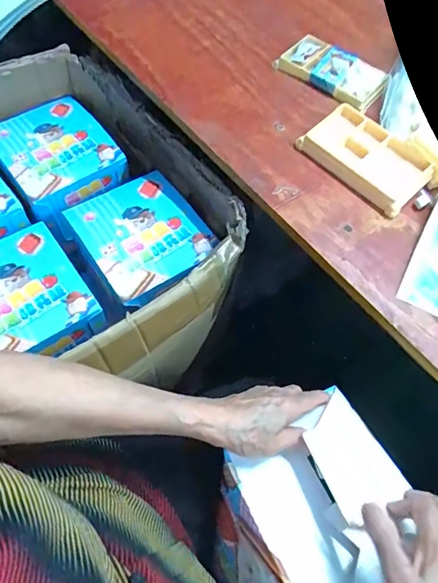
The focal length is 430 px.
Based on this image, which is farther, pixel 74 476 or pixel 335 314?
pixel 335 314

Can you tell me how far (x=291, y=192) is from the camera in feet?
1.539

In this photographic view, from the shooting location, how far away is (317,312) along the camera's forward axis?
0.447 metres

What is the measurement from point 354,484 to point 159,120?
480mm

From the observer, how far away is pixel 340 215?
1.501 ft

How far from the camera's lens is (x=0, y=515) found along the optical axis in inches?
8.87

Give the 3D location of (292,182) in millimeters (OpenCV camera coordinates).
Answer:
(82, -121, 476)

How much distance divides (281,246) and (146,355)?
188 millimetres

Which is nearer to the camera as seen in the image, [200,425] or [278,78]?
[200,425]

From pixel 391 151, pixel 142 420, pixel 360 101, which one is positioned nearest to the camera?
pixel 142 420

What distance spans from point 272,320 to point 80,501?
0.250m

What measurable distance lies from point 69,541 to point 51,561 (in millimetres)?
19

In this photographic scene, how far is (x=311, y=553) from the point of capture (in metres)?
0.362

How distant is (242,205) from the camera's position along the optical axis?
1.604ft

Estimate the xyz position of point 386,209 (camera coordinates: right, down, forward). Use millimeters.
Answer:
(178, -87, 456)

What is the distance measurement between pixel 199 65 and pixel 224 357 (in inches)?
15.15

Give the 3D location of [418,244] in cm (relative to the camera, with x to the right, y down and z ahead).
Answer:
(20.2, -4.8, 43.6)

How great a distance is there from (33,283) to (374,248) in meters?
0.385

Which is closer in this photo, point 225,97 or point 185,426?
point 185,426

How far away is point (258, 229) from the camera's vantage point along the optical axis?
0.481 meters

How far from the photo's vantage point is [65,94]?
2.165ft

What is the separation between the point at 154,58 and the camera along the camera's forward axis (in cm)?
58.3

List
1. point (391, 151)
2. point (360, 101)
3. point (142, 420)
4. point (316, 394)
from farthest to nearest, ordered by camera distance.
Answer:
1. point (360, 101)
2. point (391, 151)
3. point (316, 394)
4. point (142, 420)
